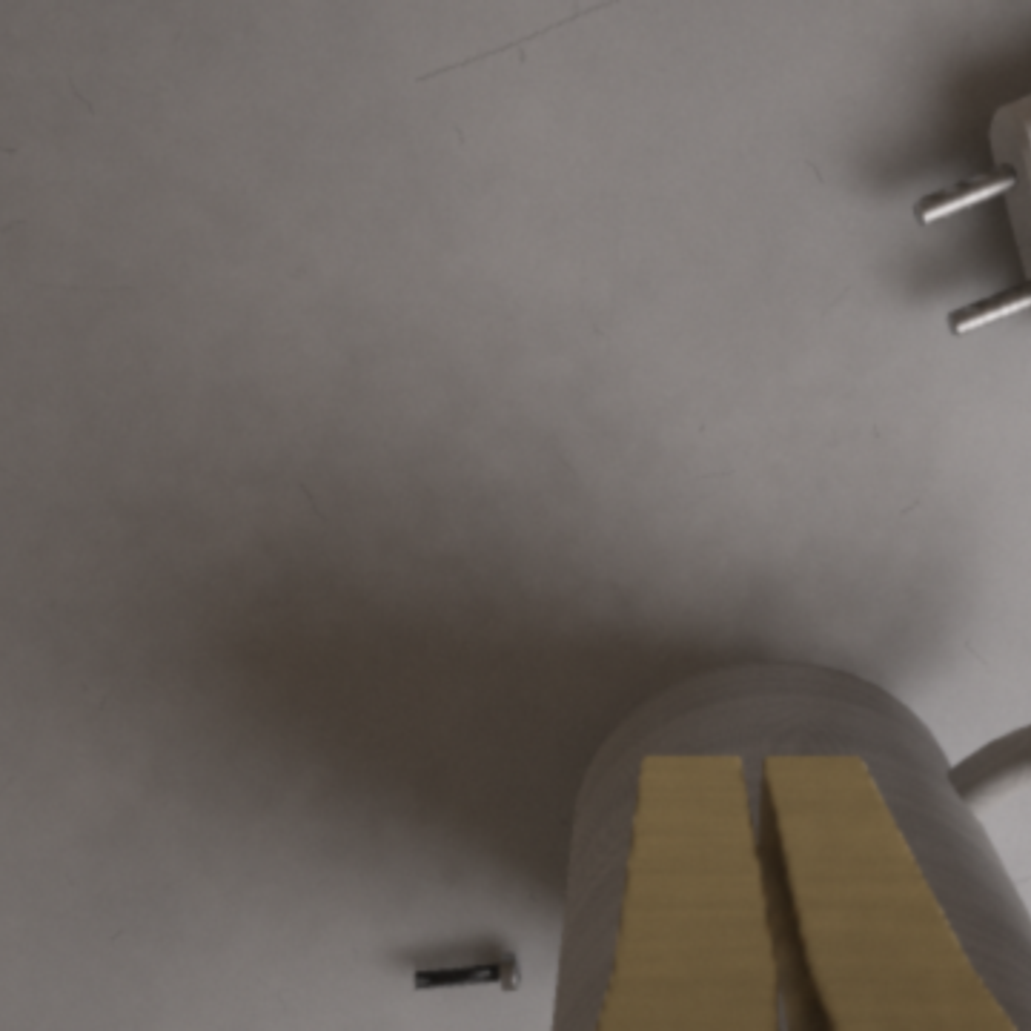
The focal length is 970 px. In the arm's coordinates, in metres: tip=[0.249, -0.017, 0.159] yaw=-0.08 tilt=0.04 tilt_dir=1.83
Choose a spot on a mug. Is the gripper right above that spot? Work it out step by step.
Mug: pixel (949, 840)
Where the gripper would land: (690, 463)
Gap right in the picture ≈ 0.038 m
Gap up in the picture ≈ -0.046 m
Picture right, in the arm's axes = (cos(yaw), sin(yaw)) = (cos(-0.08), sin(-0.08)) = (0.997, -0.080)
Picture up, in the arm's axes = (-sin(yaw), cos(yaw)) = (0.080, 0.997)
Move = gap right × picture right + gap up × picture up = 0.038 × (0.997, -0.080) + (-0.046) × (0.080, 0.997) = (0.034, -0.049) m
Target = tip + move = (0.249, -0.017) + (0.034, -0.049) = (0.283, -0.066) m
Distance to move = √(0.034² + (-0.049)²) = 0.060 m
Lined up (within 0.02 m)? 0.060 ≥ 0.02, so no
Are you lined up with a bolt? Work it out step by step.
Bolt: pixel (473, 975)
Where the gripper would land: (690, 463)
Gap right in the picture ≈ -0.044 m
Gap up in the picture ≈ -0.114 m
Picture right, in the arm's axes = (cos(yaw), sin(yaw)) = (cos(-0.08), sin(-0.08)) = (0.997, -0.080)
Picture up, in the arm's axes = (-sin(yaw), cos(yaw)) = (0.080, 0.997)
Move = gap right × picture right + gap up × picture up = -0.044 × (0.997, -0.080) + (-0.114) × (0.080, 0.997) = (-0.053, -0.110) m
Target = tip + move = (0.249, -0.017) + (-0.053, -0.110) = (0.196, -0.127) m
Distance to move = √((-0.053)² + (-0.110)²) = 0.122 m
Lined up (within 0.02 m)? 0.122 ≥ 0.02, so no
